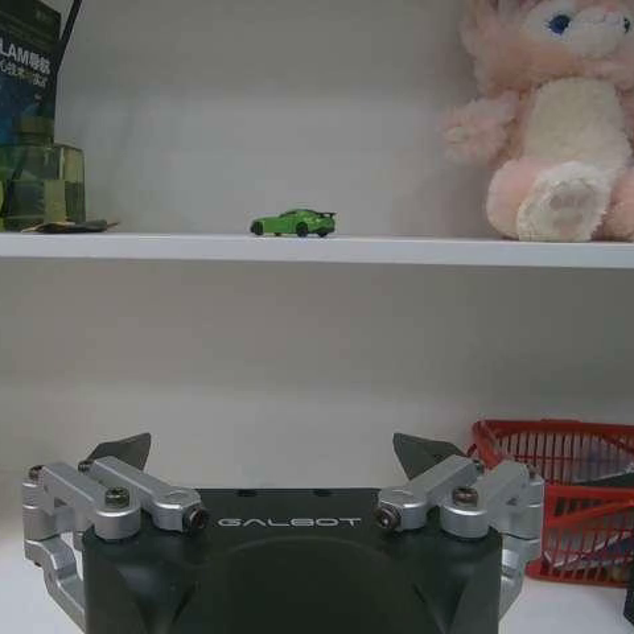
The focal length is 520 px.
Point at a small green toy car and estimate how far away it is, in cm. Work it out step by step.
Pixel: (293, 222)
Endpoints: (251, 223), (334, 223)
Size in pixels = 334 - 251 = 83 px
True size ≈ 7.8 cm
Distance from the camera = focal length × true size / size in pixels = 520 × 7.8 / 83 = 48.9 cm
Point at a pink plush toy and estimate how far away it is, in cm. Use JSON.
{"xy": [562, 119], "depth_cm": 47.4}
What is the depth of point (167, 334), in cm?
68.3
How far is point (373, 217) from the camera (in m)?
0.632
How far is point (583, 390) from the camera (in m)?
0.652
